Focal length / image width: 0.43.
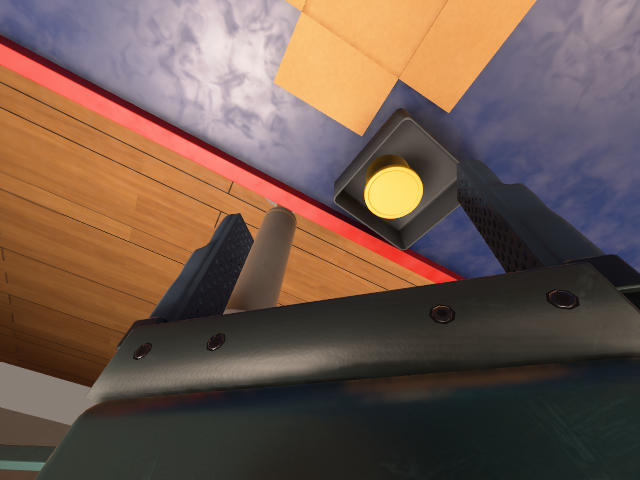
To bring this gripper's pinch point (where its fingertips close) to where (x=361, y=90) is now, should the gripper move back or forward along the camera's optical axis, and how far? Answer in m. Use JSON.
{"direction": "forward", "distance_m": 0.257}

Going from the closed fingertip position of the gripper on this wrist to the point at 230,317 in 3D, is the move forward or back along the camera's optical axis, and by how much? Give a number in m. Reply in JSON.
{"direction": "back", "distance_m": 0.078}

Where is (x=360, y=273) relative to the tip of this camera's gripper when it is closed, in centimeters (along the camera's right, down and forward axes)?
(22.5, 21.4, 153.9)

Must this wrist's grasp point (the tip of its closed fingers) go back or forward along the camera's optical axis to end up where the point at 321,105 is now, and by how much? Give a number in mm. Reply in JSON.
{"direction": "forward", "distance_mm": 271}

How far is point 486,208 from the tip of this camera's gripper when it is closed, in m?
0.066

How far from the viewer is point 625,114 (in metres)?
0.409

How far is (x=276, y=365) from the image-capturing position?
0.058m

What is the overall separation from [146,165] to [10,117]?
592 mm

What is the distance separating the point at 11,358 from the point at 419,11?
3809mm

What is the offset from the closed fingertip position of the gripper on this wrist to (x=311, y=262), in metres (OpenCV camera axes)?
(-0.062, 0.148, 1.515)

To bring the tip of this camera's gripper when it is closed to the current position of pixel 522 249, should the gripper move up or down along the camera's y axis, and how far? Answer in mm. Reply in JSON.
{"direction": "down", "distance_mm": 21}

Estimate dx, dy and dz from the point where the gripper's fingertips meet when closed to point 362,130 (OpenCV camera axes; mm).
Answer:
(52, -149, 288)

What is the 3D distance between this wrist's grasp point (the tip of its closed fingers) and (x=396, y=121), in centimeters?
29.2

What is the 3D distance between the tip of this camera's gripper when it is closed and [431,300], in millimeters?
97

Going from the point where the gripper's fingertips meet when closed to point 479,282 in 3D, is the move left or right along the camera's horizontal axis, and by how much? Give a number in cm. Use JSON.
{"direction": "right", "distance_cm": 2.1}

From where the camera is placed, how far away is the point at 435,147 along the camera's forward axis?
1.475 ft

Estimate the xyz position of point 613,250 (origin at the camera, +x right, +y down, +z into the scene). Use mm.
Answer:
(551, 20, 541)

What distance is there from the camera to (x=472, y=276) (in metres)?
0.600

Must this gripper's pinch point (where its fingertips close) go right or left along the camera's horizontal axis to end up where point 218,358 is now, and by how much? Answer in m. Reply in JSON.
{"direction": "left", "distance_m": 0.035}

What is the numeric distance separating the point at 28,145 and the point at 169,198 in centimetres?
65.8
